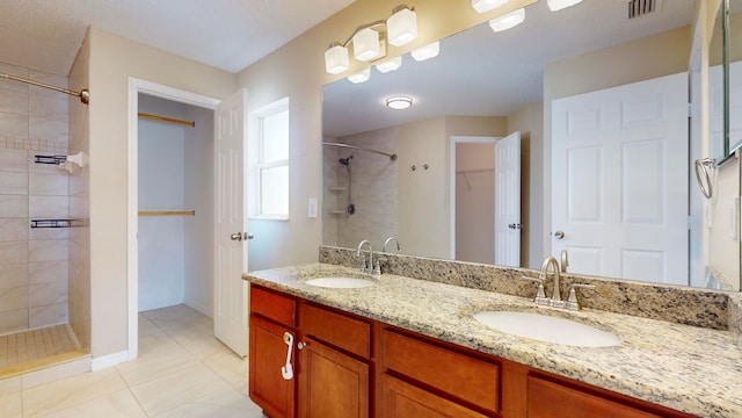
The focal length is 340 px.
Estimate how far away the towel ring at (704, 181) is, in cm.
102.6
